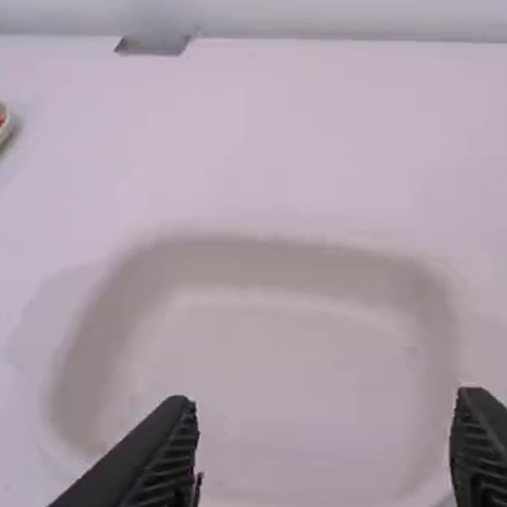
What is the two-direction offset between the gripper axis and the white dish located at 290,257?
Left by 20 millimeters and down by 93 millimeters.
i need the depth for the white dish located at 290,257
325 millimeters.
